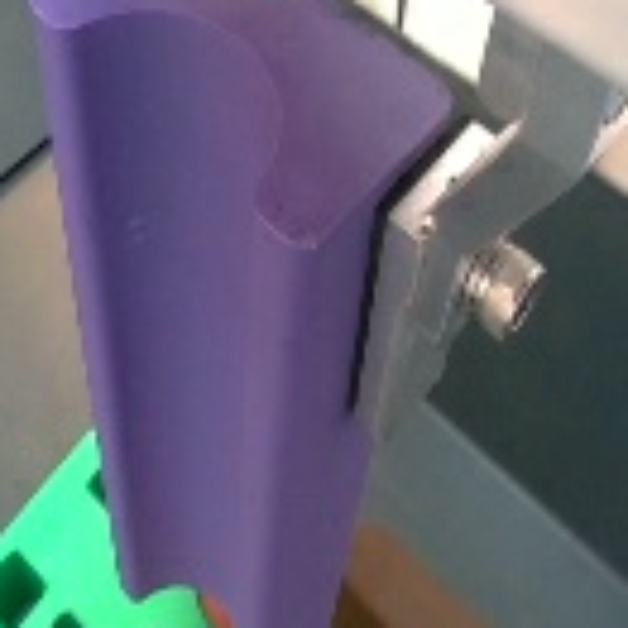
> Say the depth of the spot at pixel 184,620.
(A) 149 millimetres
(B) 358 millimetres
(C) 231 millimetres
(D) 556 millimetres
B
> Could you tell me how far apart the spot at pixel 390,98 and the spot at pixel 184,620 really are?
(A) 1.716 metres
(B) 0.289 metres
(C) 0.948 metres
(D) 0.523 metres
B
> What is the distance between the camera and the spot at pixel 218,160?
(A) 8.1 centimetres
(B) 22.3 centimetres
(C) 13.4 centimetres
C
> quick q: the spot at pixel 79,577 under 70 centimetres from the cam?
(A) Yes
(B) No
A
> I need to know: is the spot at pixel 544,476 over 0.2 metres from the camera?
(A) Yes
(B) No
A
